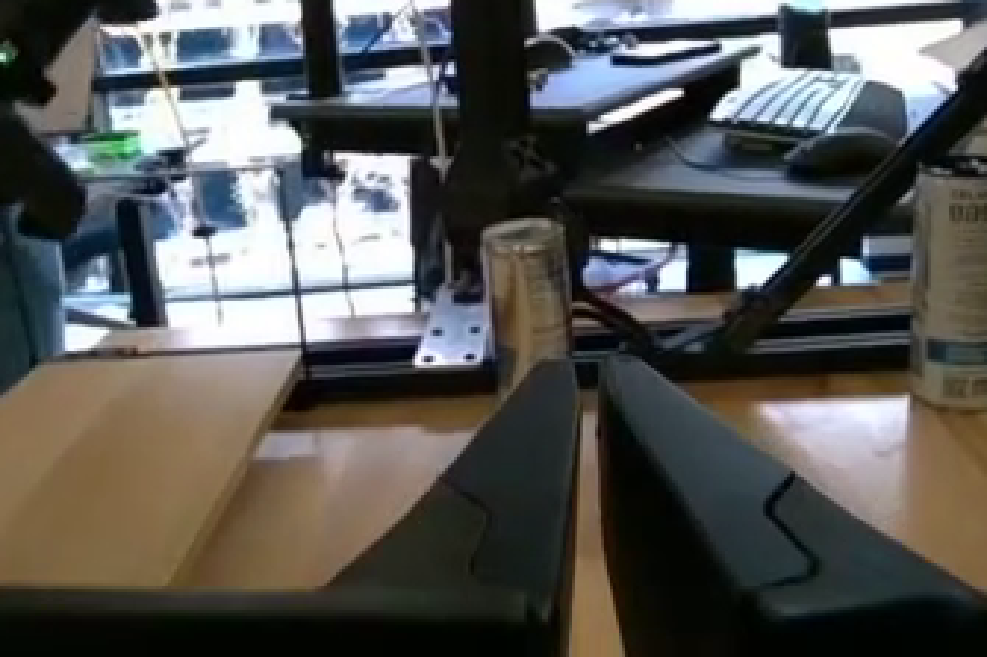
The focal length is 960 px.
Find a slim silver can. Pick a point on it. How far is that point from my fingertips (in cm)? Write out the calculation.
Where the fingertips would meet: pixel (574, 397), depth ≈ 11.0 cm
Slim silver can: pixel (525, 254), depth ≈ 64.6 cm
Ahead = object depth − fingertip depth = 64.6 − 11.0 = 53.6 cm
Right of the fingertips ≈ 1.7 cm
Down from the fingertips ≈ -0.3 cm
Distance = √(ahead² + right² + down²) = √(53.6² + 1.7² + (-0.3)²) = 53.6 cm
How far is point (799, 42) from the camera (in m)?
2.352
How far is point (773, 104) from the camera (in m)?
1.151
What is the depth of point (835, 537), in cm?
6.5
